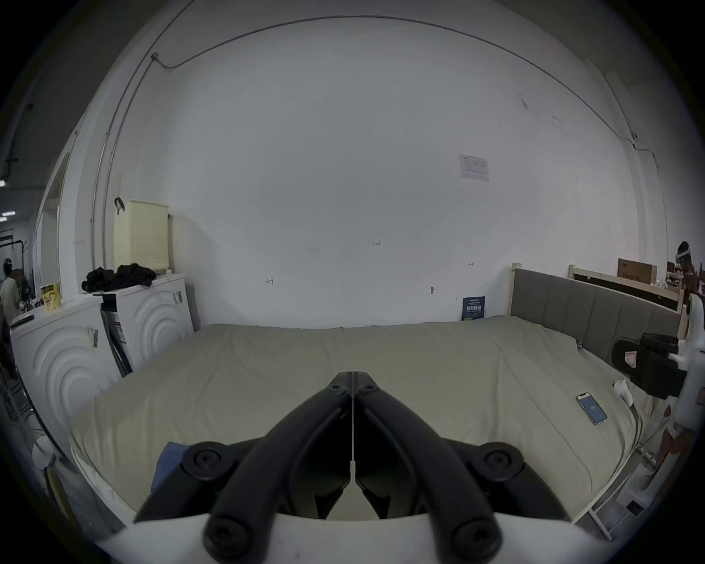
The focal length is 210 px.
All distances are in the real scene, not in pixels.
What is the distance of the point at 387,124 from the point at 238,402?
1561 mm

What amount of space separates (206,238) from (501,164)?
6.903 ft

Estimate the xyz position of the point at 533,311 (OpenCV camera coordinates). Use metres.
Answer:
(1.052, 0.167, 0.907)

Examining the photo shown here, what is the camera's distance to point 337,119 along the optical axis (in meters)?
1.041

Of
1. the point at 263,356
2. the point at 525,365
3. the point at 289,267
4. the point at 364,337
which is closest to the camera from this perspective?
the point at 525,365

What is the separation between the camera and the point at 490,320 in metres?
1.106

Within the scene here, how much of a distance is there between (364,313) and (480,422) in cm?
89.9

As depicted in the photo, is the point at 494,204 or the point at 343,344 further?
the point at 494,204

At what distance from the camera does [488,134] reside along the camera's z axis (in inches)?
40.16

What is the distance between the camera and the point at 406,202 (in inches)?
44.63

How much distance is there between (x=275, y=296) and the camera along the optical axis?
1.231 metres

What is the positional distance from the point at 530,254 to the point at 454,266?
0.692 meters

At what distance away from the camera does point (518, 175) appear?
1.067m

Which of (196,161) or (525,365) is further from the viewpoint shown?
(196,161)

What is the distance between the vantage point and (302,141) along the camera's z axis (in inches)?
42.13

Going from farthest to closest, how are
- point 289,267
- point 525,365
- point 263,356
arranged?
1. point 289,267
2. point 263,356
3. point 525,365

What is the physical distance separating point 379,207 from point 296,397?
1029mm

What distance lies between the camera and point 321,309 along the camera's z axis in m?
1.240

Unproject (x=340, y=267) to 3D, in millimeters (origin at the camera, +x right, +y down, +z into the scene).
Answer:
(-70, -89, 1200)

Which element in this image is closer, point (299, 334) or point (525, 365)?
point (525, 365)

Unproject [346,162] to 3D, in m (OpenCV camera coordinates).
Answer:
(-0.035, -0.708, 1.096)

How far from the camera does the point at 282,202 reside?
3.732 feet

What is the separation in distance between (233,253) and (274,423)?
108.2 cm
